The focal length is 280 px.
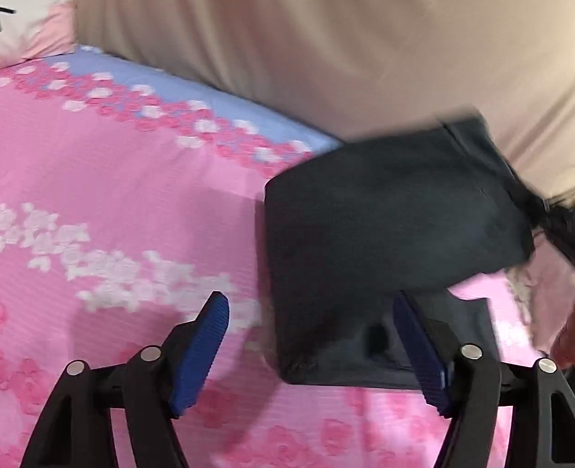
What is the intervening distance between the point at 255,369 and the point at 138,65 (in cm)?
55.1

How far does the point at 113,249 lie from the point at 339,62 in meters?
0.397

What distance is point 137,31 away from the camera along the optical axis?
37.3cm

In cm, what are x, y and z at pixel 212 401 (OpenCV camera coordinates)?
(-5.9, 12.5, 18.3)

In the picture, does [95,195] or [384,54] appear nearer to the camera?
[95,195]

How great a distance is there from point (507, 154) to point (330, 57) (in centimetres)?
45.7

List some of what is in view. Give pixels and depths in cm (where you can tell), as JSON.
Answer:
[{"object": "dark pants", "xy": [384, 245]}, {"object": "beige curtain", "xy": [333, 6], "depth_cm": 30.3}, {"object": "pink flowered bedsheet", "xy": [81, 200], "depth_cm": 22.7}]

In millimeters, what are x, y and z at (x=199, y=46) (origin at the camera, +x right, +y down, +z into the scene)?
(-161, -321, 401)

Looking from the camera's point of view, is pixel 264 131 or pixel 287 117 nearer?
pixel 264 131

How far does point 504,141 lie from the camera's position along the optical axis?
46.3cm

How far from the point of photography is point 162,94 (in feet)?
1.316

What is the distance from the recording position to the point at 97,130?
28.9cm

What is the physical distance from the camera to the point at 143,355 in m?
0.073

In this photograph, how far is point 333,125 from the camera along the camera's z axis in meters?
0.513

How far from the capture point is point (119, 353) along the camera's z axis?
17.1 cm

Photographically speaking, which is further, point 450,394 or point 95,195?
point 95,195

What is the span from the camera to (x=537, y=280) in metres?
0.554

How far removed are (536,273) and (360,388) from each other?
69.1 centimetres
